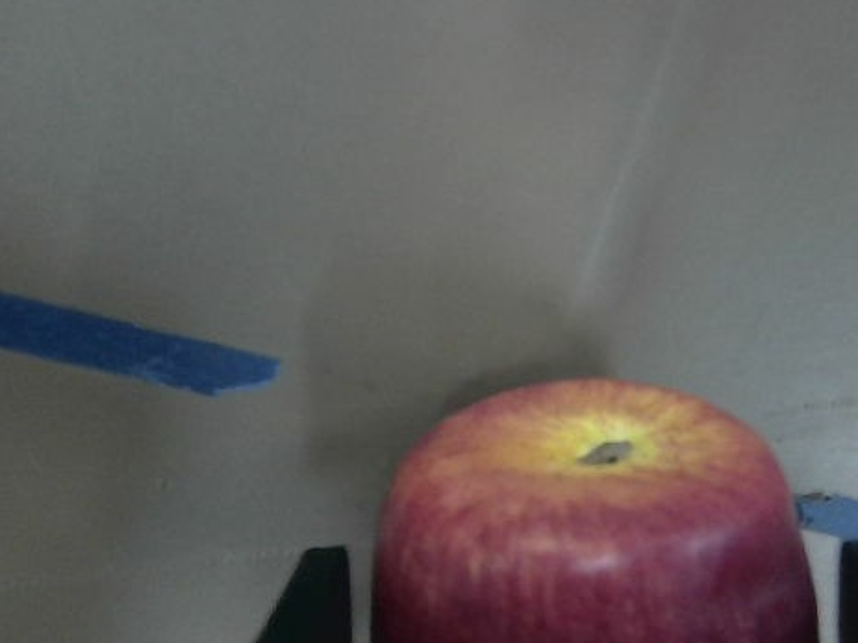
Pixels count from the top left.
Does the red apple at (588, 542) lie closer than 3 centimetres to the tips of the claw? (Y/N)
N
